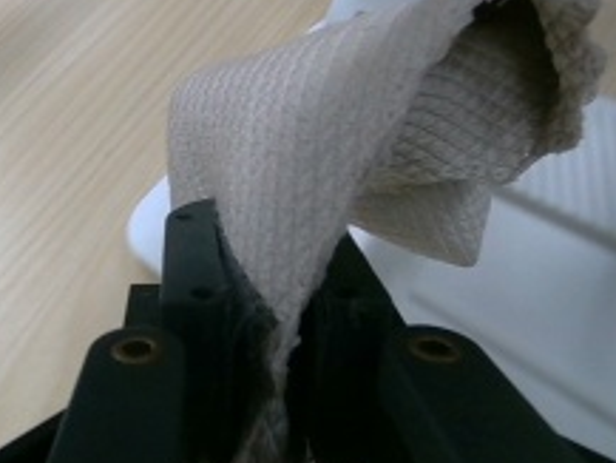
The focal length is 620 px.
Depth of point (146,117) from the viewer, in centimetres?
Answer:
24.9 centimetres
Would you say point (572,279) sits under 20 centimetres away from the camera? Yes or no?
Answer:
yes
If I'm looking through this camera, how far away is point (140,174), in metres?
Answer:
0.233 metres
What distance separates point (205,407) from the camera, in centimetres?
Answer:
7.8 centimetres
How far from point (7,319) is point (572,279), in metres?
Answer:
0.176 metres
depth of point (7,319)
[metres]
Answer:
0.205 metres
